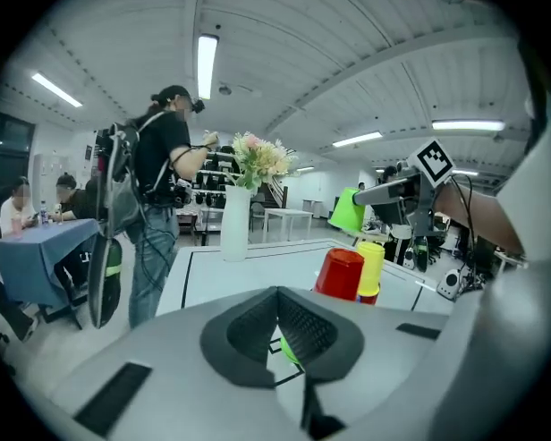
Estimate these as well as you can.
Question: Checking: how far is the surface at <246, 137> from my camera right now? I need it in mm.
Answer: 305 mm or so.

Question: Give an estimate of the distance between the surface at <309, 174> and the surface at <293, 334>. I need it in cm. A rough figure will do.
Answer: The distance is about 584 cm.

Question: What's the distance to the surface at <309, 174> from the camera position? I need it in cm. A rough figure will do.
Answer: Roughly 538 cm from the viewpoint.

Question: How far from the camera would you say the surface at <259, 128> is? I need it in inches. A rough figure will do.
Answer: 130 in, roughly.

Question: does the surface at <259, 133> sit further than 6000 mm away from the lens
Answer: No.

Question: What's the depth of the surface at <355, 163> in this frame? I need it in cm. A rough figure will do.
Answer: Around 416 cm.

